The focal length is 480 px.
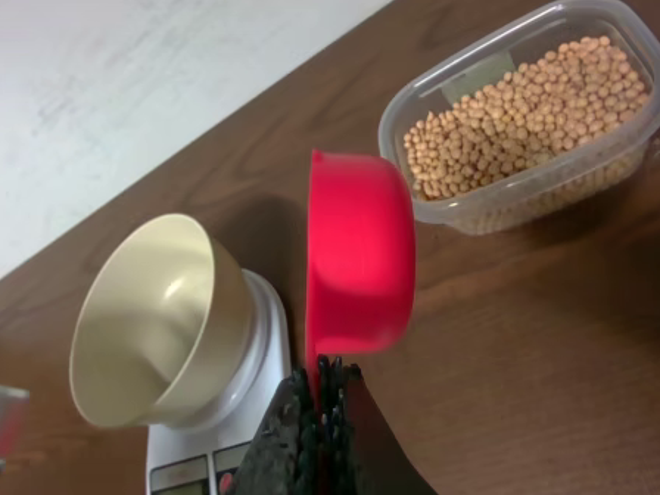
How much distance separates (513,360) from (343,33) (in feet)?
1.308

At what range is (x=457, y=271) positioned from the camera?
1.109ft

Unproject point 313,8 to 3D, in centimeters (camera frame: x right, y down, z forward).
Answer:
(-1.8, -25.4, 50.1)

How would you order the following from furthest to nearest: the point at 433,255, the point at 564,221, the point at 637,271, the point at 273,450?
the point at 433,255 → the point at 564,221 → the point at 637,271 → the point at 273,450

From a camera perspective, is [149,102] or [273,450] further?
[149,102]

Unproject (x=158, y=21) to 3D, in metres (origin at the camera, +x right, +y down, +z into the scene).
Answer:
(-0.180, -0.237, 0.487)

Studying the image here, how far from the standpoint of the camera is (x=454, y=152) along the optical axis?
0.315 meters

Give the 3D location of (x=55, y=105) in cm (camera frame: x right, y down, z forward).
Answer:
(-32.7, -16.9, 54.9)

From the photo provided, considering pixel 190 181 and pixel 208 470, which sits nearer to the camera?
pixel 208 470

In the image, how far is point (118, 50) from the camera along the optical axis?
1.661ft

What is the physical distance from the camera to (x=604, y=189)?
0.998 feet

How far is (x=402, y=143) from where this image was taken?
0.337m

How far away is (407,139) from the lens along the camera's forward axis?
0.338 m

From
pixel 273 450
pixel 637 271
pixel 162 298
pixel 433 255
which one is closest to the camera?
pixel 273 450

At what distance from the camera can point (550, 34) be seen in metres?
0.303

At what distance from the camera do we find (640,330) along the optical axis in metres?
0.264

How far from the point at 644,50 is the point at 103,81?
0.515m

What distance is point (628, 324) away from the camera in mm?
268

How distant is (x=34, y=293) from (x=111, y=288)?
0.403 metres

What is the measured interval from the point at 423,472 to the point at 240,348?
0.483 ft

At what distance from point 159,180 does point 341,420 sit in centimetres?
61.4

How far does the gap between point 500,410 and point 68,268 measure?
0.633 metres

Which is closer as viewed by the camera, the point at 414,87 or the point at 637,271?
the point at 637,271
